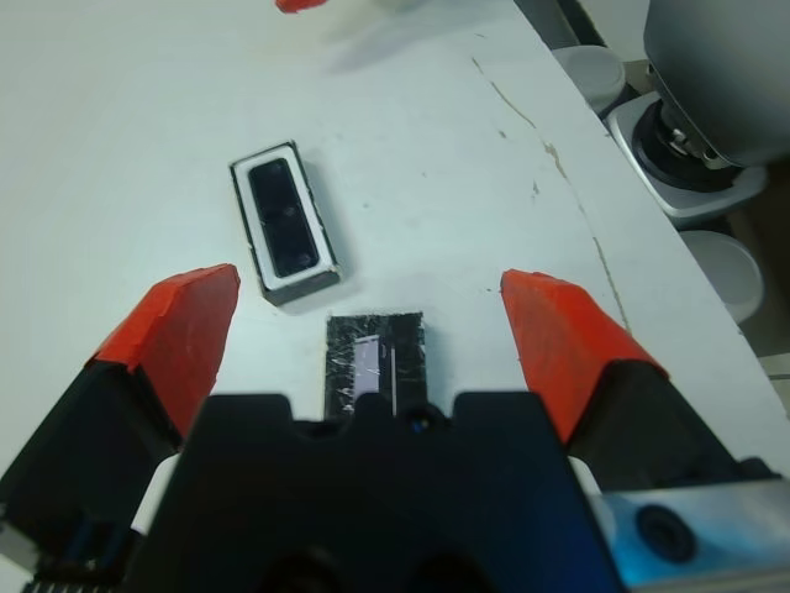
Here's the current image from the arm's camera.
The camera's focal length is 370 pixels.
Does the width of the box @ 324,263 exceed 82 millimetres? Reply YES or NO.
NO
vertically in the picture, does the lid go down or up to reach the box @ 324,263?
up
